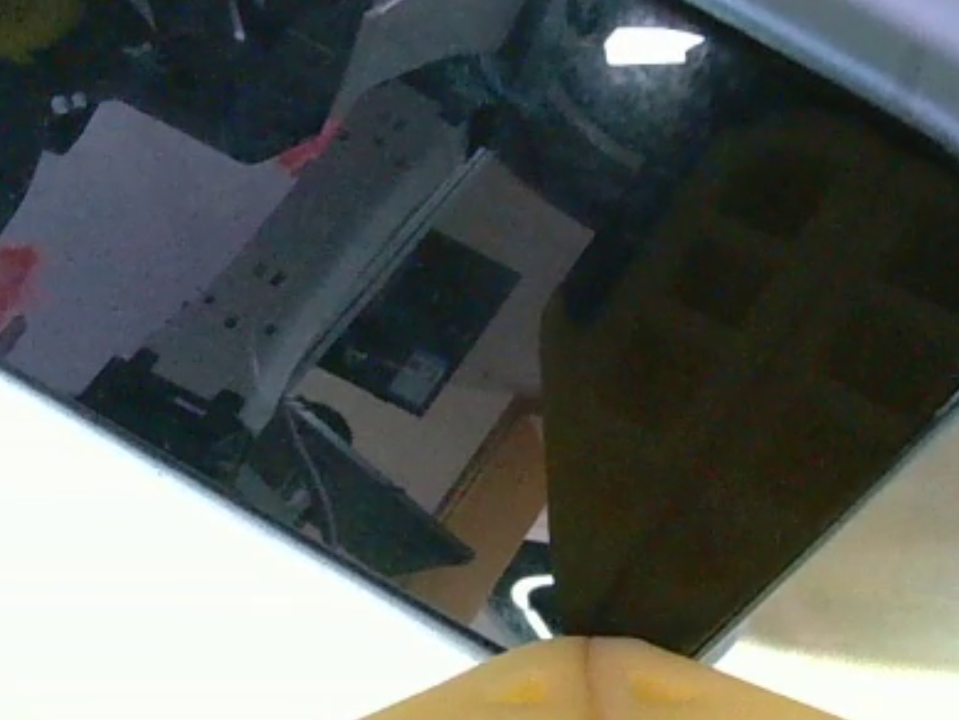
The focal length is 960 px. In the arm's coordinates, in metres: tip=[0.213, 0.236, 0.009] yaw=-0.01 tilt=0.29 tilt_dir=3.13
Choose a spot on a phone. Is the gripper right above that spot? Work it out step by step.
Phone: pixel (427, 154)
Spot straight below the gripper: (601, 653)
Offset right in the image: about -0.014 m
Offset up in the image: about 0.051 m
Image right, in the arm's axes = (cos(yaw), sin(yaw)) = (cos(-0.01), sin(-0.01)) = (1.000, -0.010)
Image up, in the arm's axes = (-sin(yaw), cos(yaw)) = (0.010, 1.000)
Move = offset right * image right + offset up * image up = -0.014 * (1.000, -0.010) + 0.051 * (0.010, 1.000) = (-0.013, 0.051) m
New position = tip + move = (0.213, 0.236) + (-0.013, 0.051) = (0.200, 0.287) m
Length of the move = sqrt((-0.013)^2 + 0.051^2) = 0.053 m
Lined up (within 0.02 m)? 0.053 >= 0.02, so no
